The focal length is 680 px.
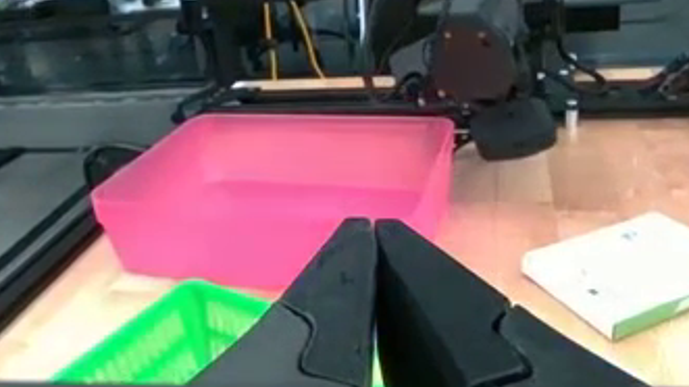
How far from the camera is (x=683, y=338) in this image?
41.0 centimetres

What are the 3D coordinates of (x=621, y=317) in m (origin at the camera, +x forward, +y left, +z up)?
(0.411, -0.162, -0.072)

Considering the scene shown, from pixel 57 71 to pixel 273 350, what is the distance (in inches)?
156.55

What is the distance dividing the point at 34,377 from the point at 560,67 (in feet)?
2.009

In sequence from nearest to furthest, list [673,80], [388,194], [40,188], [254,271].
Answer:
[254,271] → [388,194] → [673,80] → [40,188]

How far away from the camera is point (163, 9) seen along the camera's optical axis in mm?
1847

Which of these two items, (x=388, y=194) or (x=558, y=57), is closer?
(x=388, y=194)

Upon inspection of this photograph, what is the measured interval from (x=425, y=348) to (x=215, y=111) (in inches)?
30.34

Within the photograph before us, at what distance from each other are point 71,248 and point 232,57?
26.95 inches

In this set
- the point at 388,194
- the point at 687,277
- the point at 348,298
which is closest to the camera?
the point at 348,298

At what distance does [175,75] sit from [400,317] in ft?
12.014

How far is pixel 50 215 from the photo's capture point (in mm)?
2459

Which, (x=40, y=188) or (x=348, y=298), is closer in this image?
(x=348, y=298)

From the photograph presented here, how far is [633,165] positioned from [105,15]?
1.740 meters

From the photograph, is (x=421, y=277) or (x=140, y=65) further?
(x=140, y=65)

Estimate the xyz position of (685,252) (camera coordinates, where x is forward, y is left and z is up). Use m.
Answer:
(0.463, -0.226, -0.038)

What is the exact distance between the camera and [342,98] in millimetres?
829

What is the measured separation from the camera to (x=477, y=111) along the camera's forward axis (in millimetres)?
571

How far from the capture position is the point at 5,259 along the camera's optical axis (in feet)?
7.241

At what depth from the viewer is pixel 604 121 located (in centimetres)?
71.7

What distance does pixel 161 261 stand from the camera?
1.657 feet

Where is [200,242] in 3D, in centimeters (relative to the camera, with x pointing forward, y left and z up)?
(48.5, 10.4, -3.5)

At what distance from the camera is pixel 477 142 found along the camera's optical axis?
54.8 centimetres
